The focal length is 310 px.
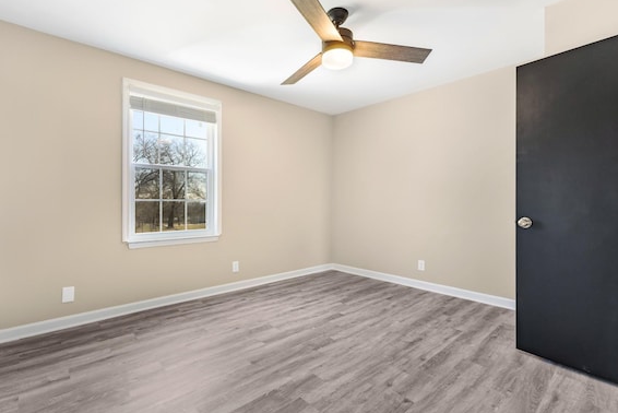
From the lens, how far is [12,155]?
7.73 ft

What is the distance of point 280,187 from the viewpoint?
14.3 ft

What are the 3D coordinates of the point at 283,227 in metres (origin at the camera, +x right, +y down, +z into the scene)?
(-0.38, 0.30, 4.39)

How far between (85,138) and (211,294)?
207cm

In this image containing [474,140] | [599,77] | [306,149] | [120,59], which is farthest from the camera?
[306,149]

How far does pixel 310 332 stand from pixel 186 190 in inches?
82.1

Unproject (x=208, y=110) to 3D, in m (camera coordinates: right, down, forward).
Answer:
(-1.20, -1.13, 3.56)

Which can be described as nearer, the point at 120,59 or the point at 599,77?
the point at 599,77

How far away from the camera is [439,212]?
3.84 meters

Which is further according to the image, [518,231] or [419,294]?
[419,294]

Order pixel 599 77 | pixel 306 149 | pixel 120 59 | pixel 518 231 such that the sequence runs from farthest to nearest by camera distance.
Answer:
pixel 306 149 → pixel 120 59 → pixel 518 231 → pixel 599 77

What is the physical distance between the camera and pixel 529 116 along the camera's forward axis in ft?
7.41

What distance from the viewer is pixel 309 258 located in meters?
4.75

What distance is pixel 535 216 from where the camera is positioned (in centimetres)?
223

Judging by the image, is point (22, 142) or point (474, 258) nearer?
point (22, 142)

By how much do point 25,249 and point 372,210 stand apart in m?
3.89

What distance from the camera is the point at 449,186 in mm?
3753

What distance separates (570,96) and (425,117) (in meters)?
1.93

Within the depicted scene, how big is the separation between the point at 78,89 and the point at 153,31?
0.89 metres

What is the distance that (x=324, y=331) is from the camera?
8.65ft

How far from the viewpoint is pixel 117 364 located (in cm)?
204

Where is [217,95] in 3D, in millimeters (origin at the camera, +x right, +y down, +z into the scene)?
(-1107, -1338, 3649)

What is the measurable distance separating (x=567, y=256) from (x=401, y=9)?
6.75ft
